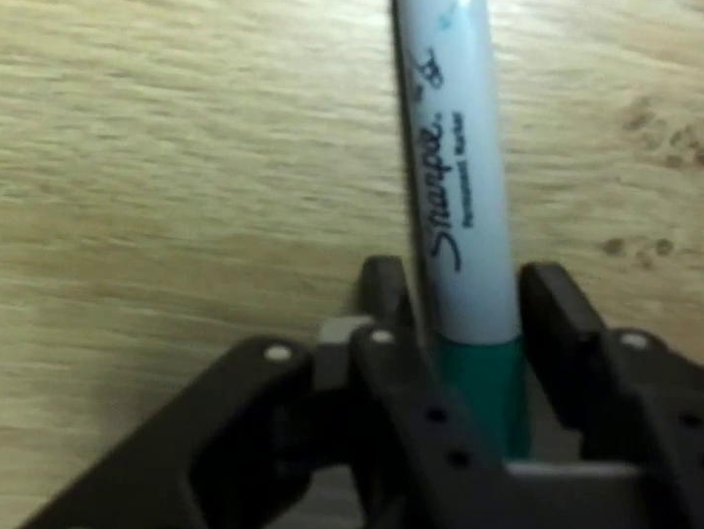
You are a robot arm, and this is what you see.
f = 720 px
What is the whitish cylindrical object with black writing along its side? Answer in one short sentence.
It is a Sharpie permanent marker.

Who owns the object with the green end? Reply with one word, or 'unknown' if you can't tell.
Unknown

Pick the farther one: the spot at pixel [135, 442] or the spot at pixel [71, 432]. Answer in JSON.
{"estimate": "spot at pixel [71, 432]"}

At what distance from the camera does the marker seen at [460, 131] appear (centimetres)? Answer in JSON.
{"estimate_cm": 15.1}

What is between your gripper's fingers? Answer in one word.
Marker

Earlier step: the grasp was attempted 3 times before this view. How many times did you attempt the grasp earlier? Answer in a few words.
3 times

